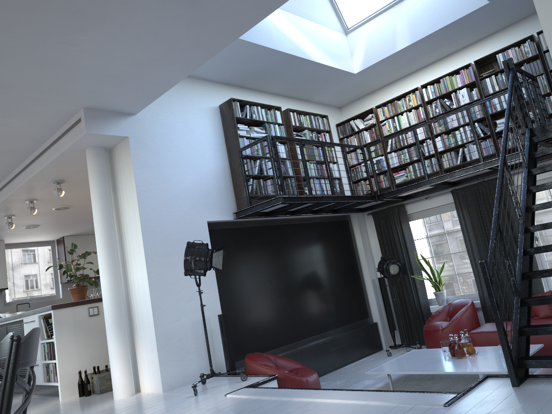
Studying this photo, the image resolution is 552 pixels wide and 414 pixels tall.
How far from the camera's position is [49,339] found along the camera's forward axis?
6369mm

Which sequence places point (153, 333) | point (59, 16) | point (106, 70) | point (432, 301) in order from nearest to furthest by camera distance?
point (59, 16), point (106, 70), point (153, 333), point (432, 301)

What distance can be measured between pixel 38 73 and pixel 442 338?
20.0 ft

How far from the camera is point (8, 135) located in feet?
19.3

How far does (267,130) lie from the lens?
23.7 feet

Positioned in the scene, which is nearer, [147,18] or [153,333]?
[147,18]

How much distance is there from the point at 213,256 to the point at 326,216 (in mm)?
3480

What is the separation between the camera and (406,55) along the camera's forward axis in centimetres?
748

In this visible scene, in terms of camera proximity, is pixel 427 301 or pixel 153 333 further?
pixel 427 301

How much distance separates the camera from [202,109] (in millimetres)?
6811

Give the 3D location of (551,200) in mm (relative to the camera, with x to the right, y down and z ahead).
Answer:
(3955, 178, 6852)

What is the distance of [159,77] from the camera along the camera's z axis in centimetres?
514

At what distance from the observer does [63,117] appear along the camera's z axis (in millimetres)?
5691

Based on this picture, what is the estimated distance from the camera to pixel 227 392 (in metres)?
4.68

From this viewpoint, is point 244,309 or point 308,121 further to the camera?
point 308,121

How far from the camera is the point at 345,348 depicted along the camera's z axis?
7636mm

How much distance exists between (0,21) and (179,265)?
3.24 meters

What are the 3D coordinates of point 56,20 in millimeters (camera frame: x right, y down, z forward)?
(-1767, -1348, 3842)

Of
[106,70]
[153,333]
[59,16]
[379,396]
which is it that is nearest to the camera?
[379,396]

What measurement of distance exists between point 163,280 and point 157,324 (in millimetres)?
514

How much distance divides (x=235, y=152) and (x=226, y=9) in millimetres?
2842

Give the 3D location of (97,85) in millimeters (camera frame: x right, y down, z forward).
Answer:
(-1891, -1084, 5054)

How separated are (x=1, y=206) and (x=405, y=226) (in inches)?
267
